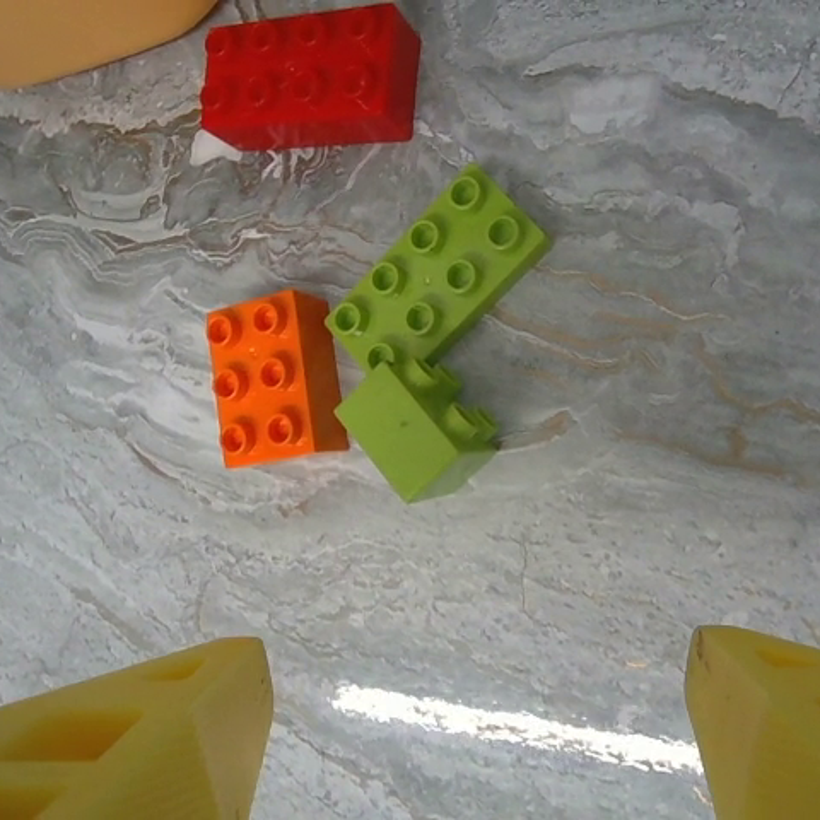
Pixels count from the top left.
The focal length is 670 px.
Printed on a clear overhead transparency and flipped over, which side of the orange brick at (272, 349) would the long lime green brick at (446, 272) show up on, right or left?
left
Which direction of camera yaw, right or left, would bring the orange brick at (272, 349) closer to the middle of the image?
left
